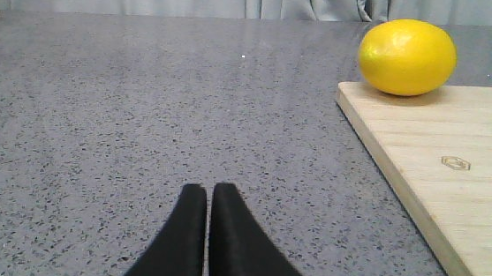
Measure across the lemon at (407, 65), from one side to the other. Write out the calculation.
Actual size ≈ 6.2 cm
Opposite edges: (407, 19), (407, 95)
Size in pixels = 95 − 19 = 76 px
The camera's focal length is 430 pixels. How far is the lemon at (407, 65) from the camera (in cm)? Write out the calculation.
Distance = focal length × actual size / size in pixels = 430 × 6.2 / 76 = 35.1 cm
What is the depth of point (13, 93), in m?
0.406
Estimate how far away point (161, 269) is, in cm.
7.4
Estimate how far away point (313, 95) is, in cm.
42.4
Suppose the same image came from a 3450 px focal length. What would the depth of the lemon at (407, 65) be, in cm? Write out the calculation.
Distance = focal length × actual size / size in pixels = 3450 × 6.2 / 76 = 281.4 cm
